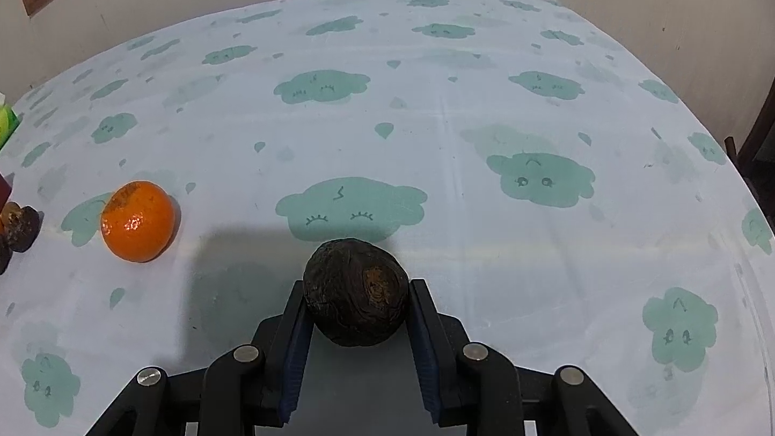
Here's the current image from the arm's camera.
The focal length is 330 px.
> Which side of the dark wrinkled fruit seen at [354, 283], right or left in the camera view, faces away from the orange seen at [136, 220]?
right
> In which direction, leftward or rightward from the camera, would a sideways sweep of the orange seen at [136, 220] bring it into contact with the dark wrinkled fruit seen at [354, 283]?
rightward
